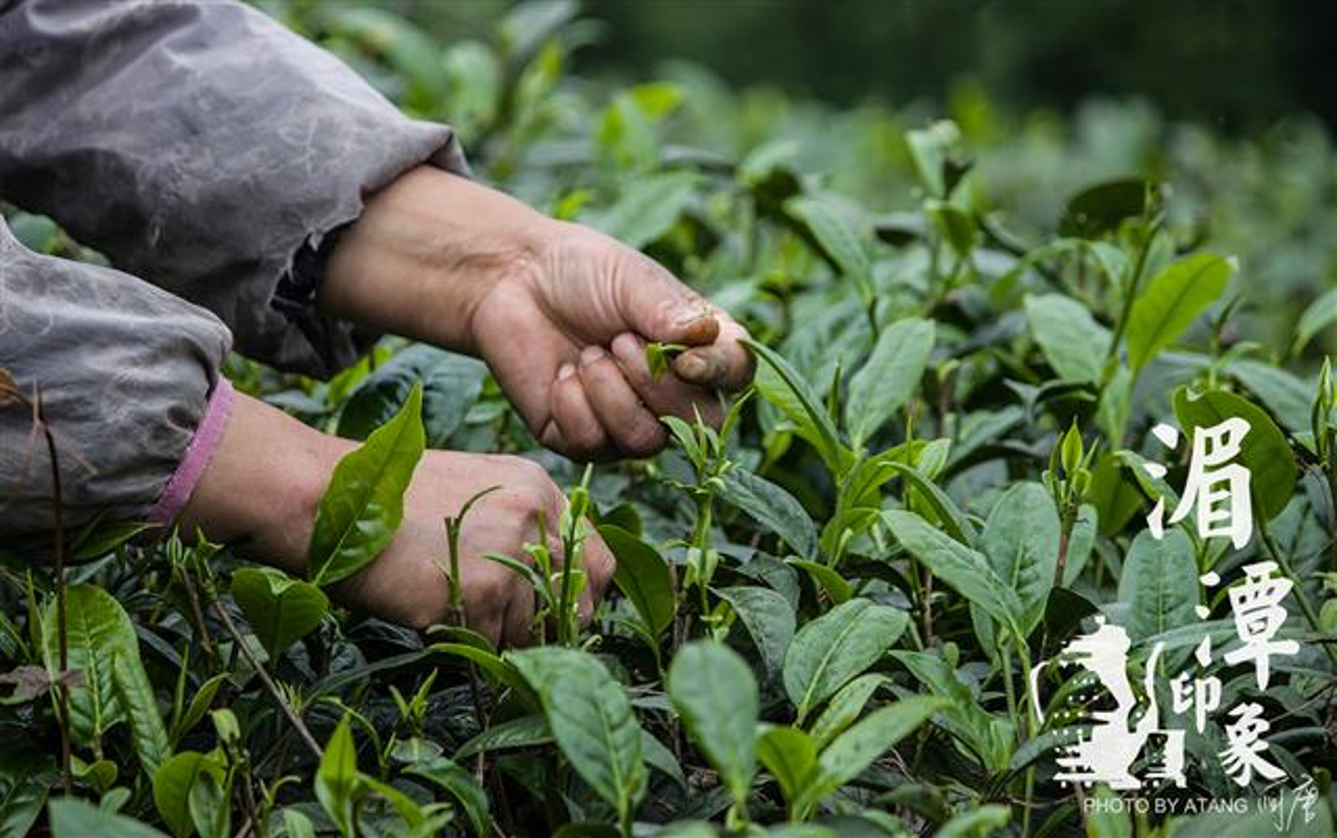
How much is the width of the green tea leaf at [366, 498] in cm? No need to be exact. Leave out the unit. 3
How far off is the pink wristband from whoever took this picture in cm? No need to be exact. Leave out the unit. 112
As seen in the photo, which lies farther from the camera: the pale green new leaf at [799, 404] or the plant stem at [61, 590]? pale green new leaf
